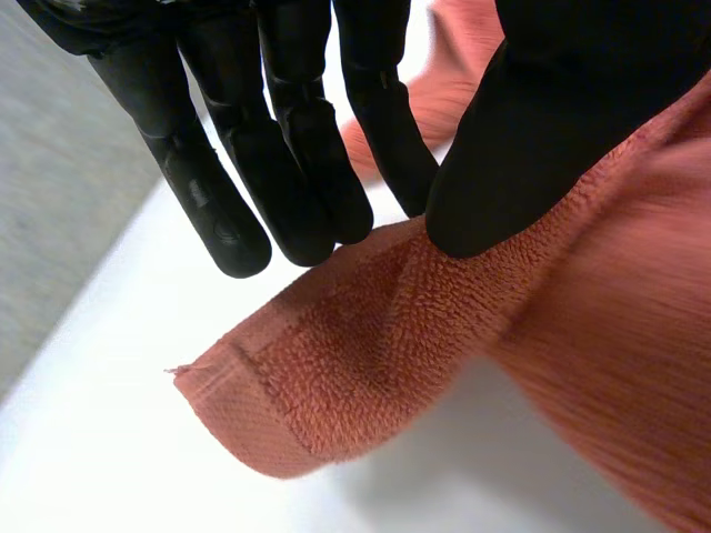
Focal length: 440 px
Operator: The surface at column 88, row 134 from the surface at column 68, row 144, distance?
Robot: About 27 mm
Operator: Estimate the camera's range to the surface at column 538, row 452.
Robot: About 143 mm
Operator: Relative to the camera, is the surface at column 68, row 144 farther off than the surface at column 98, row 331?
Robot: Yes
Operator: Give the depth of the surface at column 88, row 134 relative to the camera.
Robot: About 559 mm
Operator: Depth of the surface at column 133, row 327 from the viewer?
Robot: About 403 mm
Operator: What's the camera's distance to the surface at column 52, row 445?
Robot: About 378 mm
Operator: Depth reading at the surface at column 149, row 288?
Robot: About 430 mm
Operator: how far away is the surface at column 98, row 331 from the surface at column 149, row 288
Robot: About 86 mm
